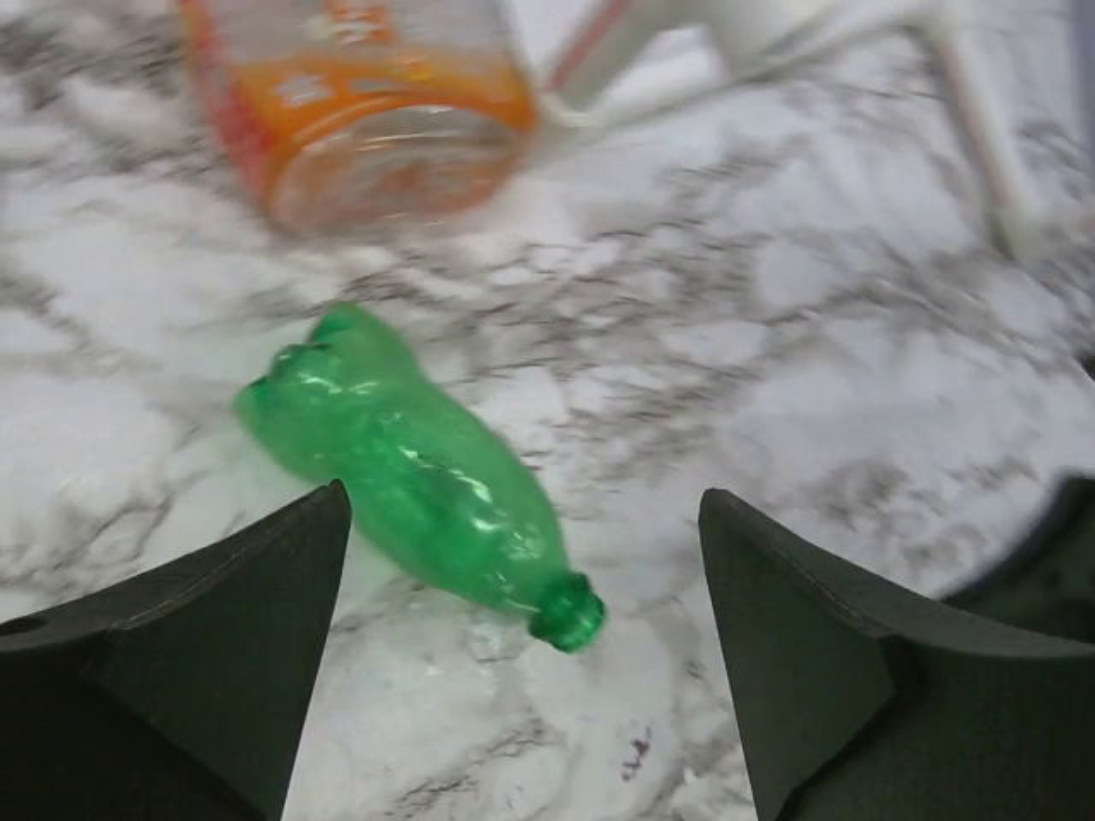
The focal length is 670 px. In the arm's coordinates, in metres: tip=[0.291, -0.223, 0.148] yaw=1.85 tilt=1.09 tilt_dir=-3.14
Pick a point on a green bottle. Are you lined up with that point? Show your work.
Green bottle: pixel (348, 409)
Where the gripper would land if lowered straight down: (408, 509)
Error right in the image ≈ -0.022 m
Error up in the image ≈ 0.032 m
Image right, in the arm's axes = (cos(yaw), sin(yaw)) = (cos(1.85), sin(1.85)) = (-0.276, 0.961)
Image up, in the arm's axes = (-sin(yaw), cos(yaw)) = (-0.961, -0.276)
Move = error right × image right + error up × image up = -0.022 × (-0.276, 0.961) + 0.032 × (-0.961, -0.276) = (-0.025, -0.030) m
Goal = tip + move = (0.291, -0.223) + (-0.025, -0.030) = (0.266, -0.253) m
Length of the move = √((-0.025)² + (-0.030)²) = 0.039 m
Lined up (within 0.02 m)? 0.039 ≥ 0.02, so no
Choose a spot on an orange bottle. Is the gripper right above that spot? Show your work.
Orange bottle: pixel (360, 112)
Where the gripper would land if lowered straight down: (408, 509)
Error right in the image ≈ -0.027 m
Error up in the image ≈ 0.125 m
Image right, in the arm's axes = (cos(yaw), sin(yaw)) = (cos(1.85), sin(1.85)) = (-0.276, 0.961)
Image up, in the arm's axes = (-sin(yaw), cos(yaw)) = (-0.961, -0.276)
Move = error right × image right + error up × image up = -0.027 × (-0.276, 0.961) + 0.125 × (-0.961, -0.276) = (-0.113, -0.060) m
Goal = tip + move = (0.291, -0.223) + (-0.113, -0.060) = (0.178, -0.283) m
Length of the move = √((-0.113)² + (-0.060)²) = 0.128 m
Lined up (within 0.02 m)? 0.128 ≥ 0.02, so no
